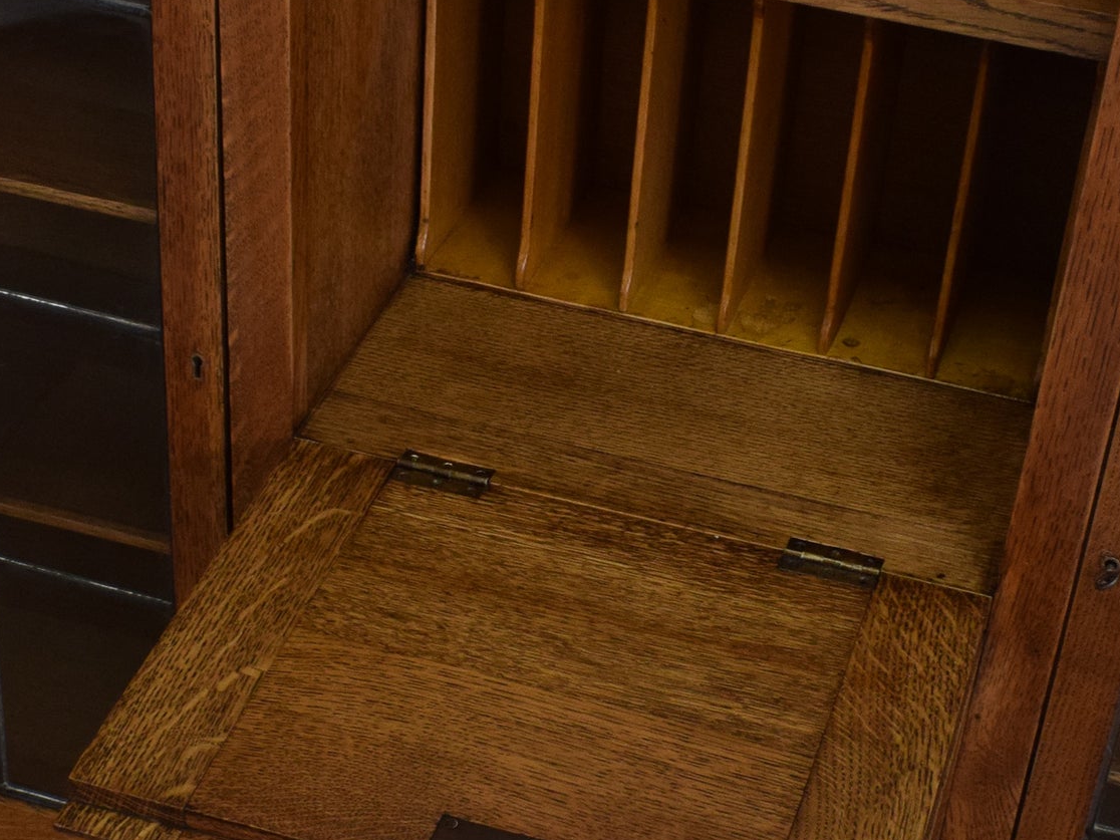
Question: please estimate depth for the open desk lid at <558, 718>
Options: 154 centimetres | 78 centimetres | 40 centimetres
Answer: 154 centimetres

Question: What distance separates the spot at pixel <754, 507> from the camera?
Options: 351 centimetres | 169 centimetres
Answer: 169 centimetres

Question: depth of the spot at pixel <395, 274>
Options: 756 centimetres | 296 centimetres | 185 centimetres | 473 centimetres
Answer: 185 centimetres

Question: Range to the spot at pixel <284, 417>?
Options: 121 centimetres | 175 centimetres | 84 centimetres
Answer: 175 centimetres

